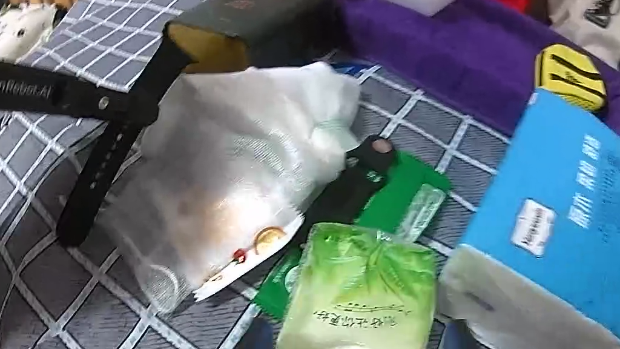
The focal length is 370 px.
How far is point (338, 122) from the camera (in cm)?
21.9
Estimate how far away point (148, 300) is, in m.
0.159
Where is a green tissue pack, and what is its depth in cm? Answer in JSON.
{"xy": [352, 342], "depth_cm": 13.1}
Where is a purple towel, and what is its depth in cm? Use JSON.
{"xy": [487, 85], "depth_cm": 24.7}
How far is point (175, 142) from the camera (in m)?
0.191
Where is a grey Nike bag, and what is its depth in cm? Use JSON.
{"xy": [604, 11], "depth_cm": 30.8}
